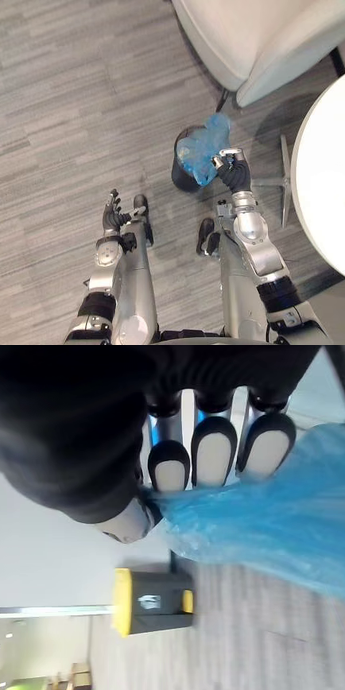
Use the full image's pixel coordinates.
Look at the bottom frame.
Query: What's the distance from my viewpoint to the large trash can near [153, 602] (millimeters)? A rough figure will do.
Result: ~1427 mm.
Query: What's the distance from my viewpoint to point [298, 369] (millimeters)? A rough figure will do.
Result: ~67 mm.
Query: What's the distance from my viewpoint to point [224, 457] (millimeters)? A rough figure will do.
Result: ~98 mm.
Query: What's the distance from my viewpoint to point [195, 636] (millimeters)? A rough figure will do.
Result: ~1170 mm.
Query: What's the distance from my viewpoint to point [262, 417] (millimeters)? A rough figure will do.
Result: ~87 mm.
